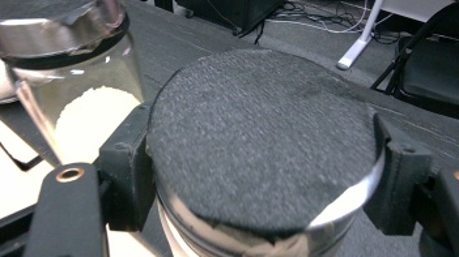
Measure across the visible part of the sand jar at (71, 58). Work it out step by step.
Real span ≈ 5.2 cm
Edge pixels: (16, 87), (128, 29)
Apparent span = √((128 − 16)² + (87 − 29)²) = 126 px
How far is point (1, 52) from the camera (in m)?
0.107
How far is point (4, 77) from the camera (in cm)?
19.8
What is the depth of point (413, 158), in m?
0.068
